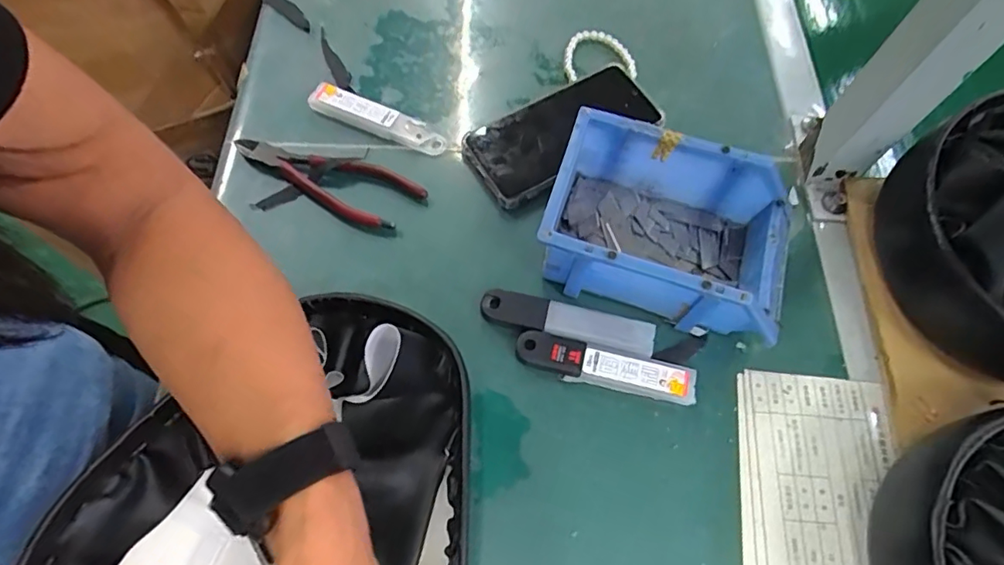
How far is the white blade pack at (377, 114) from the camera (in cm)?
48.1
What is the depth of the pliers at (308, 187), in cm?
45.6
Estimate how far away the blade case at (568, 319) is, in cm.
41.2
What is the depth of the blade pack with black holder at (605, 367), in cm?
39.9
